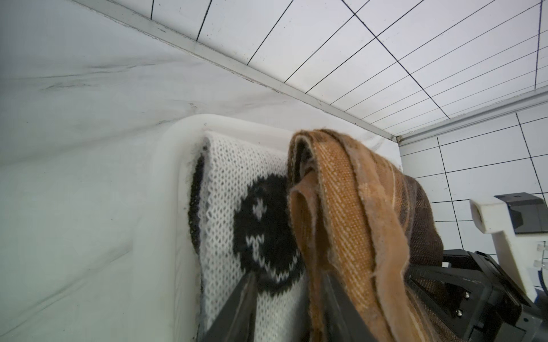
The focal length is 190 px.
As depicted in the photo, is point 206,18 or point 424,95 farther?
point 424,95

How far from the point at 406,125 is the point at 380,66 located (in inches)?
13.37

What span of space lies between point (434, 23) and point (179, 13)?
350 mm

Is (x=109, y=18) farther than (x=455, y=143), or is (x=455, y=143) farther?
(x=455, y=143)

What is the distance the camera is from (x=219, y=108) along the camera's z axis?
10.01 inches

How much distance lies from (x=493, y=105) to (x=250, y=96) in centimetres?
64.4

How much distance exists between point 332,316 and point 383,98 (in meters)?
0.493

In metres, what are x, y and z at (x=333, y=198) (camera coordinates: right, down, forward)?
(0.028, 0.013, 0.094)

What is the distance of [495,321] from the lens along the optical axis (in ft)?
0.509

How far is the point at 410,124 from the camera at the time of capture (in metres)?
0.595

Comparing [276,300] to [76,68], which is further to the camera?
[76,68]

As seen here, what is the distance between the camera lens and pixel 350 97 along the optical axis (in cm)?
43.3

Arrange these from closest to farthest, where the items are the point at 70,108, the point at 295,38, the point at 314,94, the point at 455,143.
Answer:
1. the point at 70,108
2. the point at 295,38
3. the point at 314,94
4. the point at 455,143

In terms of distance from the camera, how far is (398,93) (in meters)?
0.436

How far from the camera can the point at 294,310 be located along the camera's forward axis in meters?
0.110

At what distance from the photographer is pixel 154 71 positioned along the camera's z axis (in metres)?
0.212

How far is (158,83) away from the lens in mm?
211

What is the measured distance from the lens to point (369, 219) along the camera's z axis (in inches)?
3.81

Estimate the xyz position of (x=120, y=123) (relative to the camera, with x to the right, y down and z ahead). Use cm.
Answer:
(-14.9, -4.1, 18.2)

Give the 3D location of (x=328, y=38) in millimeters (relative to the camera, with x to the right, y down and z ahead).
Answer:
(76, -183, 284)

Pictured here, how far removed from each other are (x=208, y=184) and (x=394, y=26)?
34.0cm

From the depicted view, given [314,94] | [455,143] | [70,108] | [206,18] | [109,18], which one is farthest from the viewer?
[455,143]

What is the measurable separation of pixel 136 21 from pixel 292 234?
0.278 m
